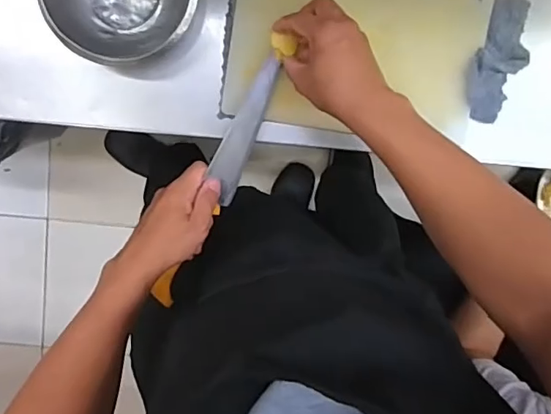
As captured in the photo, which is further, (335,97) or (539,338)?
(335,97)

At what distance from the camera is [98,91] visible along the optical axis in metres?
0.614

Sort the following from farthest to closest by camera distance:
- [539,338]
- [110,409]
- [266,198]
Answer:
[266,198] > [110,409] > [539,338]

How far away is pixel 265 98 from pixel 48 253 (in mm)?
1177

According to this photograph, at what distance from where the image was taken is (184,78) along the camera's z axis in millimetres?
617

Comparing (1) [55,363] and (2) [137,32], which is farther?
(2) [137,32]

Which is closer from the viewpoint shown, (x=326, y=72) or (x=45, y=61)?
(x=326, y=72)

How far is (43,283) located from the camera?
1.526 metres

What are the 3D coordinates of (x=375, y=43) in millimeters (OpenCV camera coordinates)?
(117, -198, 624)

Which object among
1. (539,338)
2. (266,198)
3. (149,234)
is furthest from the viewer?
(266,198)

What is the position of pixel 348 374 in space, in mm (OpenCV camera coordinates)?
(46, 108, 351)

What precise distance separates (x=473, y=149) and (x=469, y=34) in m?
0.384

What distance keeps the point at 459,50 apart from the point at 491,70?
4.3cm

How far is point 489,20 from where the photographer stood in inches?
24.12

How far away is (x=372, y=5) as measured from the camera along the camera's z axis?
61.1 centimetres

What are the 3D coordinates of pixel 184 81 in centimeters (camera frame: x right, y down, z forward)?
(-11.4, -15.5, 61.8)

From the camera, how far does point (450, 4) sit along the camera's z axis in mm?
602

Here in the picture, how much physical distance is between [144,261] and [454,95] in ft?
1.336

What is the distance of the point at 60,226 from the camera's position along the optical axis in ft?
5.061

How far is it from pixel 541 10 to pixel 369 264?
21.68 inches

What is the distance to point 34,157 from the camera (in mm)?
1444

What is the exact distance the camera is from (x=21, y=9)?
1.912 ft

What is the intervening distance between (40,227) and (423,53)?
1269 mm
